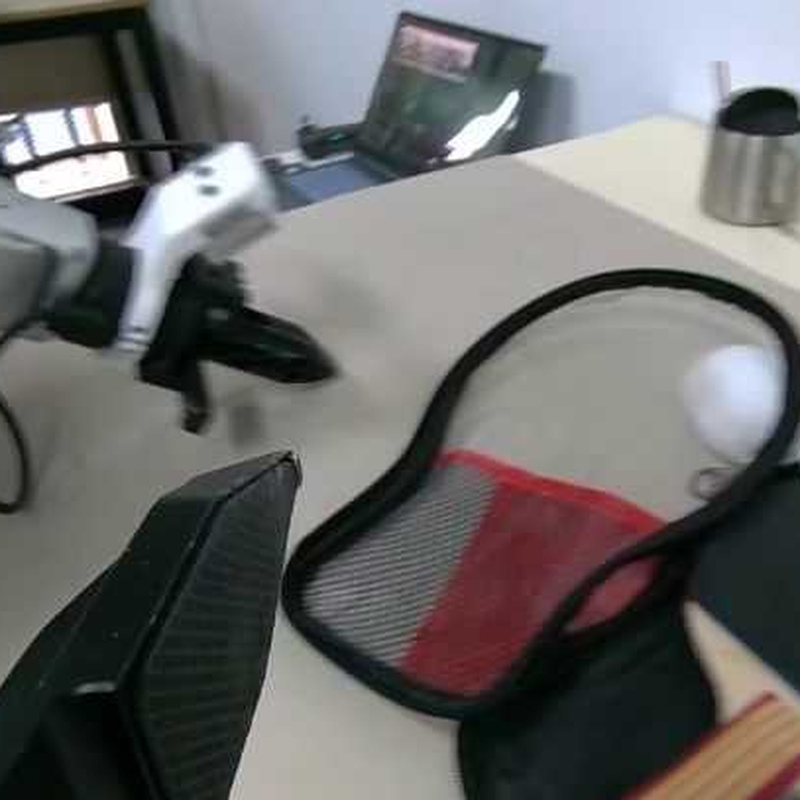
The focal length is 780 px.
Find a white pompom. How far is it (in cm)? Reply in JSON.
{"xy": [736, 388], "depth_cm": 35.8}
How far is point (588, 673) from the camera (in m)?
0.270
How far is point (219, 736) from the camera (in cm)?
7.5
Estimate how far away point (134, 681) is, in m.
0.060
